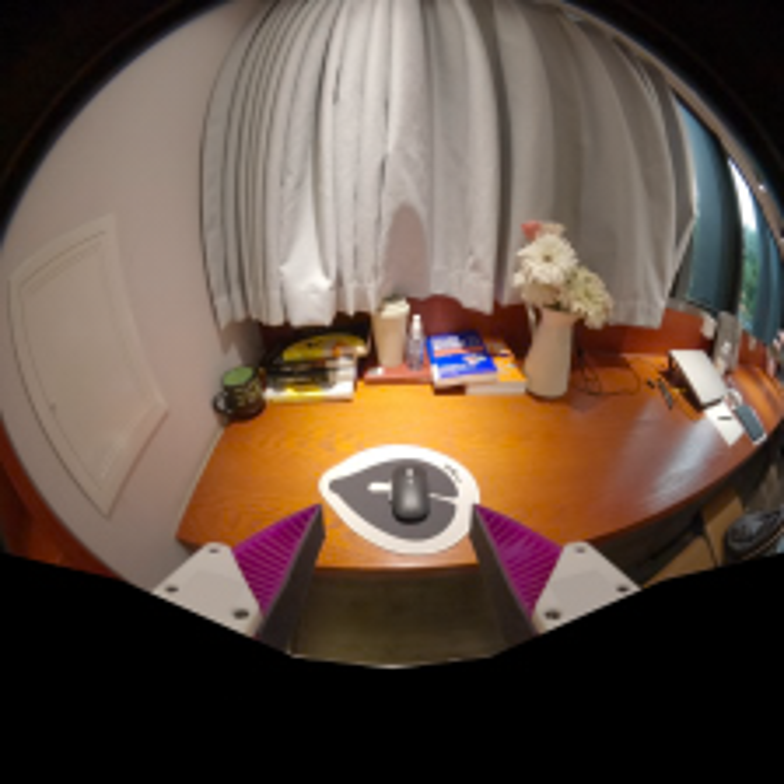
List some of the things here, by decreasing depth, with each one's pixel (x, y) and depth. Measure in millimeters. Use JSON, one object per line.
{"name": "blue book", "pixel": [456, 358], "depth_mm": 728}
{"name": "clear plastic bottle", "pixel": [414, 351], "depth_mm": 708}
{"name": "beige cup", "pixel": [390, 320], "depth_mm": 676}
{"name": "white vase", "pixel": [547, 365], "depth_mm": 640}
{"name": "dark green mug", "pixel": [239, 397], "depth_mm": 603}
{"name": "white flower", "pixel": [537, 295], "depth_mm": 542}
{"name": "white and gray mouse pad", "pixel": [358, 488], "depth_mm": 493}
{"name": "white flower", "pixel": [586, 295], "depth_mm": 487}
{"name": "white flower", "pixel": [547, 260], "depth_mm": 482}
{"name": "black computer mouse", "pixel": [411, 502], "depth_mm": 434}

